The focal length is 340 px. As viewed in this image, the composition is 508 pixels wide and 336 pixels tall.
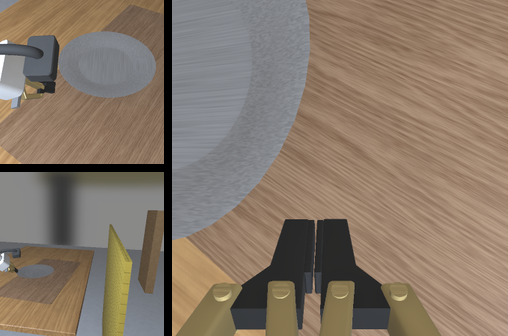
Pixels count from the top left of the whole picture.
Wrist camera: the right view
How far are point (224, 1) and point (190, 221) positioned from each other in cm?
16.3

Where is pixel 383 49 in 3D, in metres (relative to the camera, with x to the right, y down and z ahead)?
(0.027, -0.073, 0.210)

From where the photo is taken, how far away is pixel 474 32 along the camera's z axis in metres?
0.193

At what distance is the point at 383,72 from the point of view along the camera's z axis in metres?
0.209

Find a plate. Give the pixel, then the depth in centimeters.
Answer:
(190,100), 25.4 centimeters

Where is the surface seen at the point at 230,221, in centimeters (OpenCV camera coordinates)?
(-7.6, 3.7, 23.5)

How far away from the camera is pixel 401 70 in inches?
8.07

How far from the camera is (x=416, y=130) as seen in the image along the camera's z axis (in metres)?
0.198

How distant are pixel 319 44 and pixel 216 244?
6.05 inches

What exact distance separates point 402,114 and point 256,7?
0.423 ft

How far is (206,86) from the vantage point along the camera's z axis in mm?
251

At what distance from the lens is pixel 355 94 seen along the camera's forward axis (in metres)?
0.214

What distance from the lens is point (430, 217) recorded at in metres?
0.190

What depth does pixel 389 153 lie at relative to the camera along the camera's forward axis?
0.663ft

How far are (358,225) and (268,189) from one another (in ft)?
0.219
